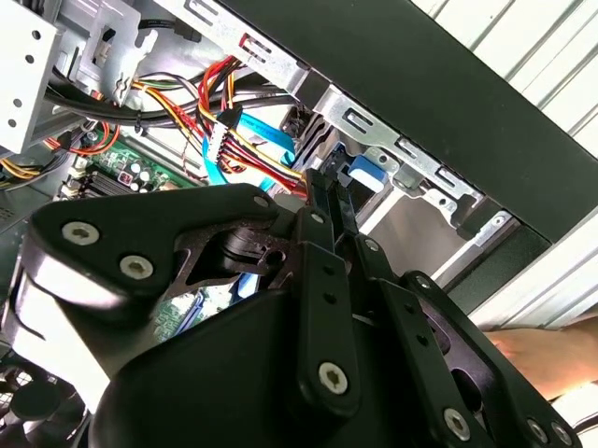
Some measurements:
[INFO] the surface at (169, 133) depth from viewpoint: 31.7 centimeters.
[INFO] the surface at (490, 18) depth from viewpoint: 27.4 centimeters.
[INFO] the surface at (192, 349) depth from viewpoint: 6.5 centimeters.
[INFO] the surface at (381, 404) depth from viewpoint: 7.2 centimeters.
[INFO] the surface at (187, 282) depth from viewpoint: 10.1 centimeters.
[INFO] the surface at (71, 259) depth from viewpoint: 6.4 centimeters.
